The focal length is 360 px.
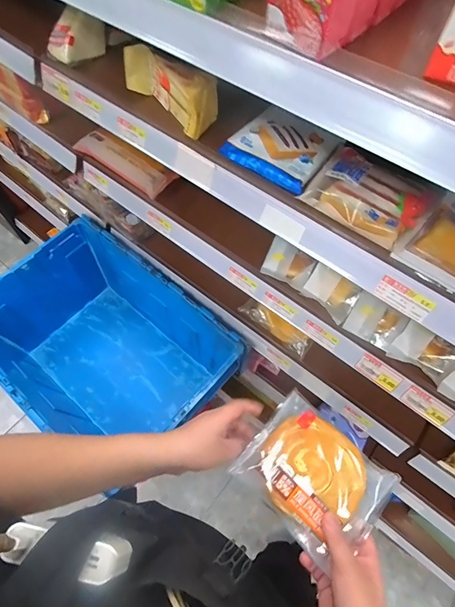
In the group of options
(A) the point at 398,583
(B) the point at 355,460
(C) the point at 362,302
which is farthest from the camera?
(A) the point at 398,583

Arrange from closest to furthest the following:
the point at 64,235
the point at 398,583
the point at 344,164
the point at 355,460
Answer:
1. the point at 344,164
2. the point at 355,460
3. the point at 64,235
4. the point at 398,583

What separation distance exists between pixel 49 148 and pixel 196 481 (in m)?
1.267

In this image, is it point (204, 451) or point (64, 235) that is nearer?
point (204, 451)

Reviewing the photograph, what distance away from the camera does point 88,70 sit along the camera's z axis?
2.073ft

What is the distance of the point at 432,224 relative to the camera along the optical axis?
1.404ft

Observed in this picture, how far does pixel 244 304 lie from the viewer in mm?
823

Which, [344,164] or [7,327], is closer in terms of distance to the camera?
[344,164]

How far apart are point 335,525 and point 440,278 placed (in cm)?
32.4

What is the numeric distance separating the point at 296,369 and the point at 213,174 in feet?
1.608

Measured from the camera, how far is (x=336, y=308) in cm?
59.6

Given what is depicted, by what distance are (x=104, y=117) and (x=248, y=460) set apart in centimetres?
57.5

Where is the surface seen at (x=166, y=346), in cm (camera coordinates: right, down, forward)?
(-19.4, 13.8, 114.4)

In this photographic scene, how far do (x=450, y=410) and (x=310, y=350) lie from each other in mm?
281

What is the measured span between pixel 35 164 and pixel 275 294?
0.969 m

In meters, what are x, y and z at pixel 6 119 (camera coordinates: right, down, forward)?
(-0.598, -0.497, 0.971)

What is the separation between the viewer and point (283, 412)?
0.547 metres

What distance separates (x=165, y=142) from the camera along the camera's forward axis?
53.0 centimetres

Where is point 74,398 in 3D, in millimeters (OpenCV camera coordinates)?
(-449, 278, 1049)

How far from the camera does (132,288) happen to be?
3.877 ft

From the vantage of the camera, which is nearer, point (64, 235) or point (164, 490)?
point (64, 235)

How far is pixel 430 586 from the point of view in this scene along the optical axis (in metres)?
1.260

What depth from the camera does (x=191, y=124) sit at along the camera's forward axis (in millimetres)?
507
